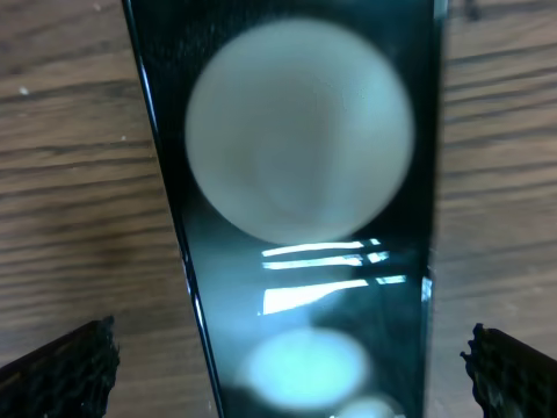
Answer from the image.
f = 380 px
Find the distance between the phone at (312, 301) and the camera. Answer: 113 millimeters.
What's the lateral misalignment of the phone relative to the jaws? Answer: Right 6 millimeters.
